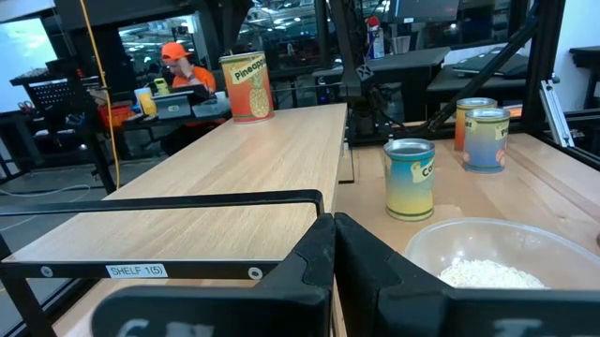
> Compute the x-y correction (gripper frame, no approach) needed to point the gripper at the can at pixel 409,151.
right by 5.1 inches / down by 2.2 inches
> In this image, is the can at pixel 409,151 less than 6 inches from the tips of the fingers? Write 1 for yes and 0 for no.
0
